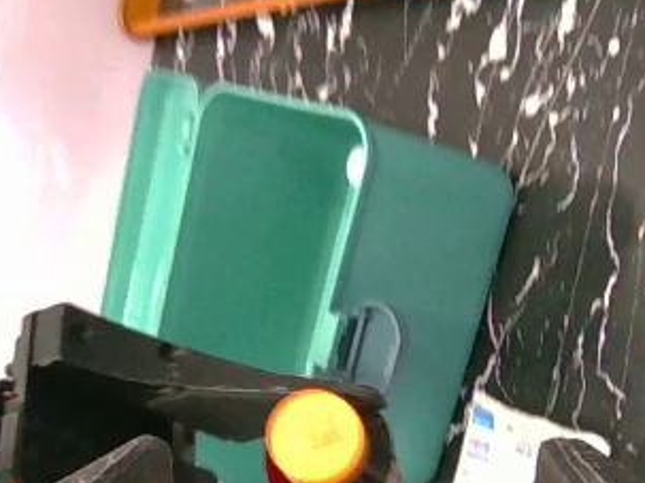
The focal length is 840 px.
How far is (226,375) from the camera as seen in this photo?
29.8cm

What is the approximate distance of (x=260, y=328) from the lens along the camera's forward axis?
1.887ft

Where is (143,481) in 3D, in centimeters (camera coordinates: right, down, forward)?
(-2.7, 3.7, 12.7)

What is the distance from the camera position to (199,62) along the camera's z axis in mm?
767

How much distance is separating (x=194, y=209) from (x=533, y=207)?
0.204 meters

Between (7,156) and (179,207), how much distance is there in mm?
332

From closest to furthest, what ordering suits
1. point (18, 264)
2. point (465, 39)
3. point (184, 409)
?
1. point (184, 409)
2. point (465, 39)
3. point (18, 264)

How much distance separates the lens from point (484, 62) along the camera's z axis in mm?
515

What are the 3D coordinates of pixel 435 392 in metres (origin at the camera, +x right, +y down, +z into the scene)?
(0.065, 0.088, 0.477)

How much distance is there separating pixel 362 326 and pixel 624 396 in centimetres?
14.0

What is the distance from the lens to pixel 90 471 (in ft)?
0.398

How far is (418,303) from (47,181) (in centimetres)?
48.3

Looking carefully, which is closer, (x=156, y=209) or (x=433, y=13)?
(x=433, y=13)

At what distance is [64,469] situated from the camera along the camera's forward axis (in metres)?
0.271

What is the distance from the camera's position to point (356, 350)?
0.409 meters

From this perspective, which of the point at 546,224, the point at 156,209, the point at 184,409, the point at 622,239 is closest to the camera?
the point at 184,409

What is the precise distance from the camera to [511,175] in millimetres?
488

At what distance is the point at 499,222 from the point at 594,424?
126 mm

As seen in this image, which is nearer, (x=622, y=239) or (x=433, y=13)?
(x=622, y=239)

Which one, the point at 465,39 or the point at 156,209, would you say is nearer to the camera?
the point at 465,39

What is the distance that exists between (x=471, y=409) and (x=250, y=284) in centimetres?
17.3

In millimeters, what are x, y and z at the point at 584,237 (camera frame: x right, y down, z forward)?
(141, -2, 445)

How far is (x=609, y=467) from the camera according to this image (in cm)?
11.6
